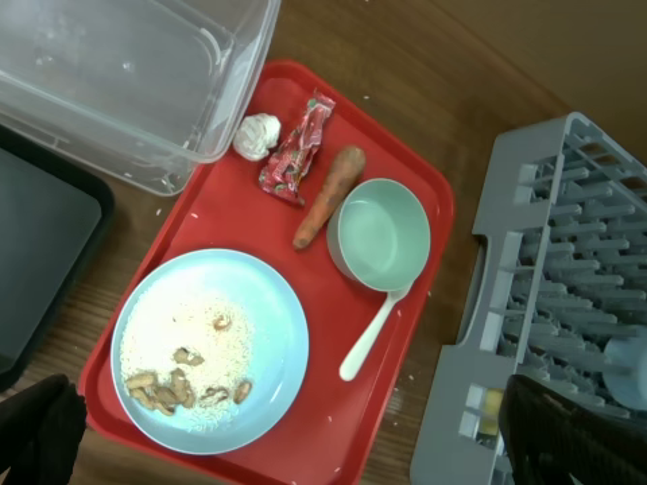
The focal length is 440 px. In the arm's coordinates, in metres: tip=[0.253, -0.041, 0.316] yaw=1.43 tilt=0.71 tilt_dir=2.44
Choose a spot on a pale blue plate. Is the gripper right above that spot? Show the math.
Pale blue plate: at (220, 270)
Where the gripper would land: (140, 323)
Offset right in the picture ≈ 0.070 m
Offset up in the picture ≈ 0.050 m
Picture right, in the arm's axes = (cos(yaw), sin(yaw)) = (cos(1.43), sin(1.43)) = (0.140, 0.990)
Picture up, in the arm's axes = (-sin(yaw), cos(yaw)) = (-0.990, 0.140)
Move = offset right × picture right + offset up × picture up = 0.070 × (0.140, 0.990) + 0.050 × (-0.990, 0.140) = (-0.040, 0.076) m
Goal = tip + move = (0.253, -0.041) + (-0.040, 0.076) = (0.213, 0.035) m
Length of the move = √((-0.040)² + 0.076²) = 0.086 m
Lined up (within 0.02 m)? 0.086 ≥ 0.02, so no
